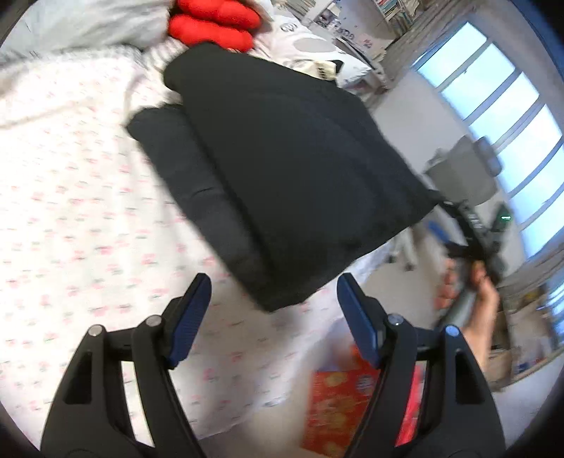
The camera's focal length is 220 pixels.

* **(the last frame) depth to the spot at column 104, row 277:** 190 mm.
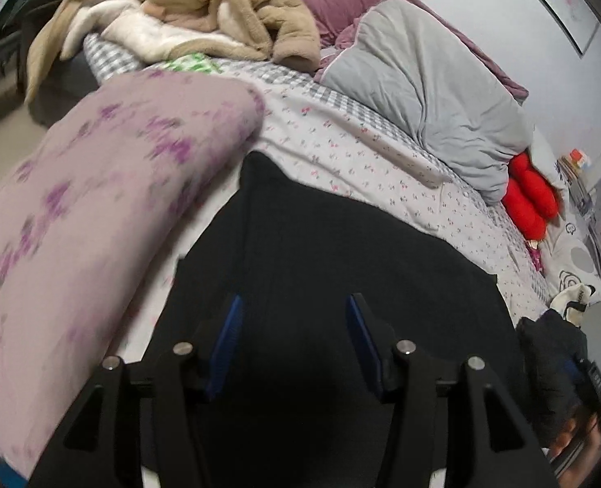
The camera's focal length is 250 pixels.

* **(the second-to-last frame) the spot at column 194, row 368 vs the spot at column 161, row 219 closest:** The spot at column 194, row 368.
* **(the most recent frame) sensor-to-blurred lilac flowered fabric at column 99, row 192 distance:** 154 mm.
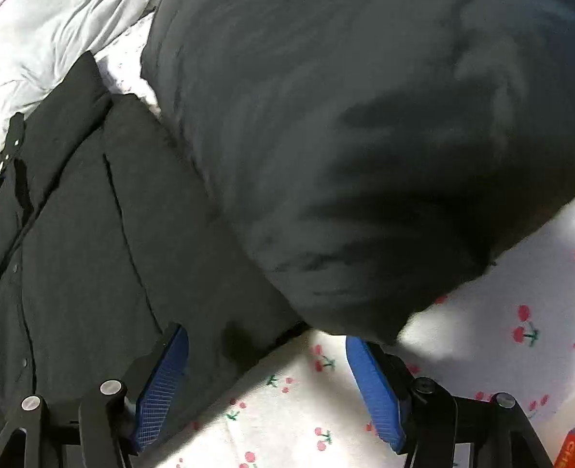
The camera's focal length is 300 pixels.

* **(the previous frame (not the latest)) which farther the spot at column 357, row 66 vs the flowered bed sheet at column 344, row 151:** The spot at column 357, row 66.
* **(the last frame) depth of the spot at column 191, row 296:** 187 mm.
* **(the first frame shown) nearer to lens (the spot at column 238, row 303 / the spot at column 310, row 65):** The spot at column 238, row 303.
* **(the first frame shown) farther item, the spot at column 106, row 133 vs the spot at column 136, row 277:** The spot at column 106, row 133.
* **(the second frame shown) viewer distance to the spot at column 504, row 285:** 469 mm.
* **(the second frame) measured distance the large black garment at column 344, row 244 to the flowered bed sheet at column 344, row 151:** 193 mm.
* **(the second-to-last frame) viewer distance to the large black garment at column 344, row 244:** 291 mm.
